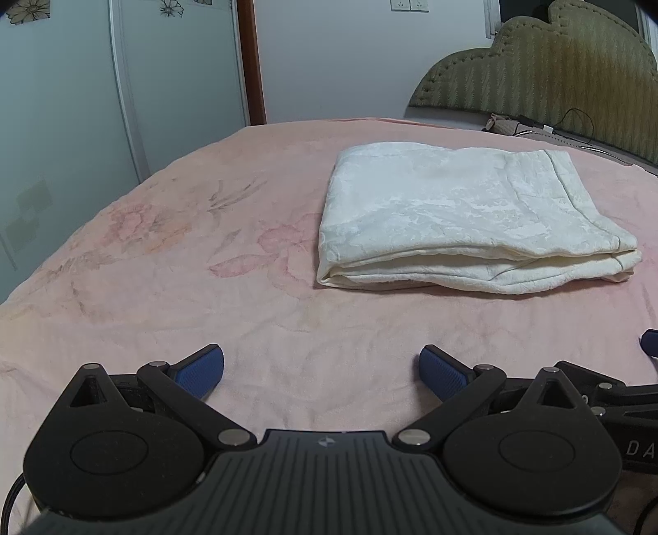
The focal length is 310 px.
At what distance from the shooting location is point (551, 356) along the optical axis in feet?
0.421

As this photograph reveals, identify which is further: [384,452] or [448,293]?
[448,293]

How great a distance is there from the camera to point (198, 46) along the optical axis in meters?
0.916

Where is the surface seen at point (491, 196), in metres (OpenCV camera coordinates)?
(0.138, -0.068, 0.222)

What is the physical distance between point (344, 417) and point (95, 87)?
911 millimetres

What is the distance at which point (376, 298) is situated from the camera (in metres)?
0.174

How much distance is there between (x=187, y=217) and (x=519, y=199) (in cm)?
30.1

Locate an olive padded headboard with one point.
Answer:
[555, 70]

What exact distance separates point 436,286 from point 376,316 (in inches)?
1.79

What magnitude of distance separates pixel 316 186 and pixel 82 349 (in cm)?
25.2

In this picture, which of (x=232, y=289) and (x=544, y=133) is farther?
(x=544, y=133)

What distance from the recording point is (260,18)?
114.2 centimetres

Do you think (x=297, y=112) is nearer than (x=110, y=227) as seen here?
No

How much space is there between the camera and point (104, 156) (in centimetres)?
61.4

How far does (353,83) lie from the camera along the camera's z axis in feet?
4.230

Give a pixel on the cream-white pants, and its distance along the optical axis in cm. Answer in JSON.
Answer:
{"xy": [461, 214], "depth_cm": 19.0}

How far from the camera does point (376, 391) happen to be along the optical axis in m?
0.127

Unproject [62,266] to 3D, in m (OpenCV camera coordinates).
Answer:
(-0.249, -0.011, 0.215)

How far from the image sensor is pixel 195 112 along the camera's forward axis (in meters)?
1.005

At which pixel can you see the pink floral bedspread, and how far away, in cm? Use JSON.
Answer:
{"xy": [173, 247], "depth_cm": 22.8}
